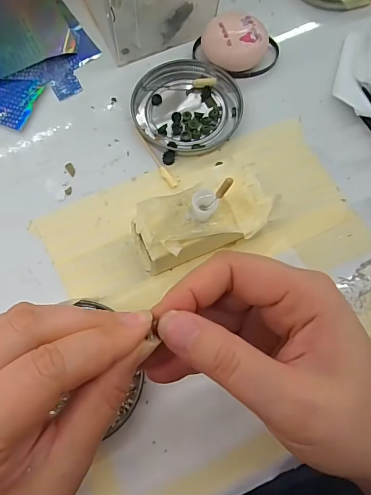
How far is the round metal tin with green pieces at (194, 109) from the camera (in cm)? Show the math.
Edges: (130, 109), (243, 109)
Real size: about 8.4 cm
Apparent size = 243 - 130 = 113 px
Focal length: about 390 px
Depth = focal length * real size / apparent size = 390 * 8.4 / 113 = 29.0 cm
